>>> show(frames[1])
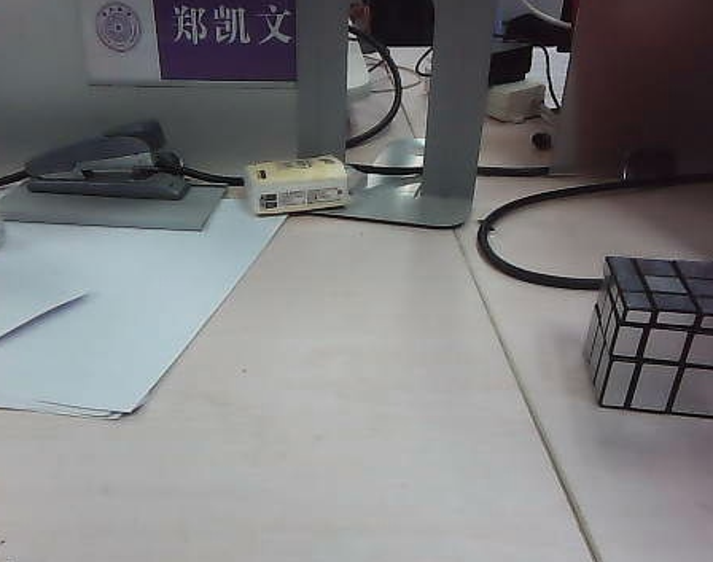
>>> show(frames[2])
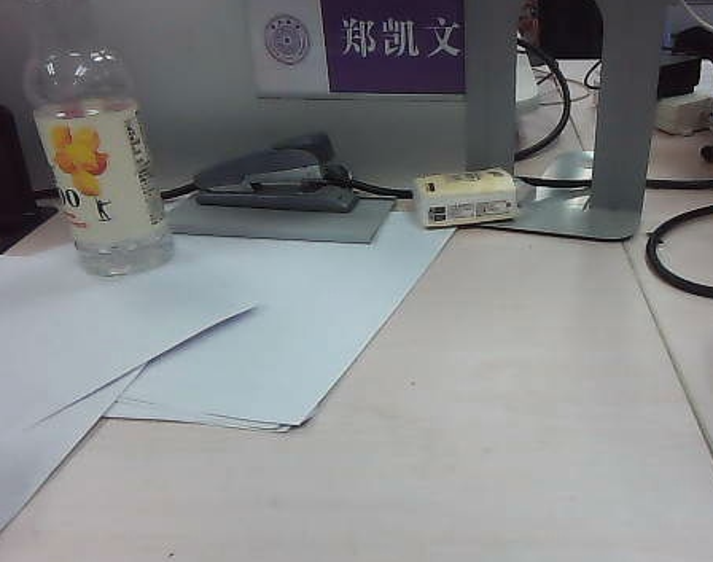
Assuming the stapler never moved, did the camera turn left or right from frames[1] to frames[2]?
left
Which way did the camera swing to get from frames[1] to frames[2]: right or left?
left
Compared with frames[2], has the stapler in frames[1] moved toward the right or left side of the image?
left
